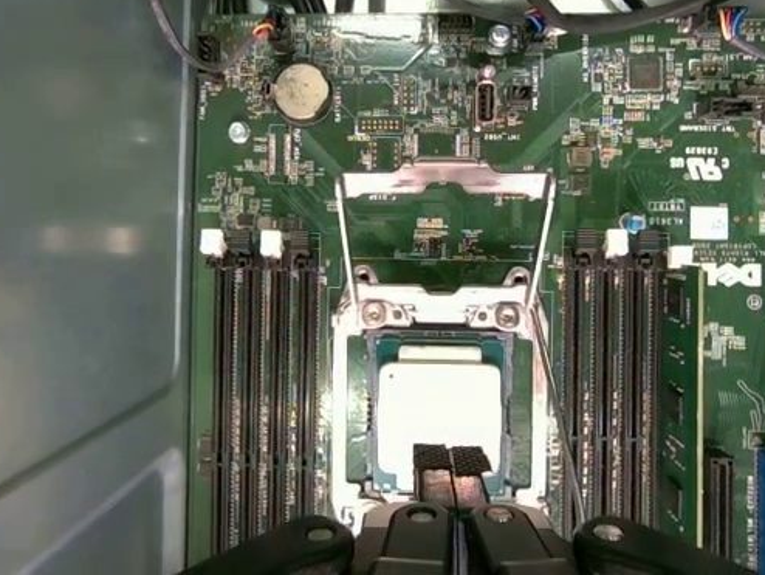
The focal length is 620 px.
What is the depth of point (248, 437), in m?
0.219
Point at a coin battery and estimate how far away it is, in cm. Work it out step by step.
Location: (301, 92)
Edge pixels: (284, 66), (319, 119)
Size in pixels = √((319 - 284)² + (119 - 66)²) = 64 px
Actual size ≈ 2.3 cm
Depth = focal length × actual size / size in pixels = 620 × 2.3 / 64 = 22.3 cm
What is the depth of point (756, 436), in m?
0.212
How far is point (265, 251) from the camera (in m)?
0.205
